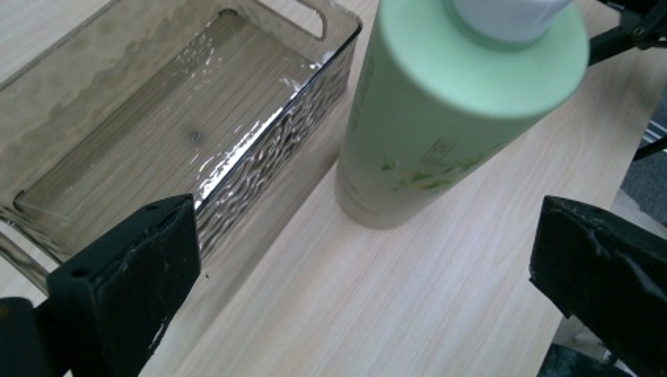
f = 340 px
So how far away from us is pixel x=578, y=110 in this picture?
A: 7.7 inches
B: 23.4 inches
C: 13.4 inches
C: 13.4 inches
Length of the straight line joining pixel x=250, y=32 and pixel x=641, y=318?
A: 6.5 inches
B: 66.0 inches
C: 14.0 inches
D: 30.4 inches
C: 14.0 inches
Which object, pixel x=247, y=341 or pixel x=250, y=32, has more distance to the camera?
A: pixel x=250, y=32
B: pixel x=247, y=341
A: pixel x=250, y=32
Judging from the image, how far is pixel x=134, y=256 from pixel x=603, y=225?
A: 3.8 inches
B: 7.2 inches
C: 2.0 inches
A: 3.8 inches
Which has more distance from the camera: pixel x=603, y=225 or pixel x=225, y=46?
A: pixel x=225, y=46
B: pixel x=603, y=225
A: pixel x=225, y=46
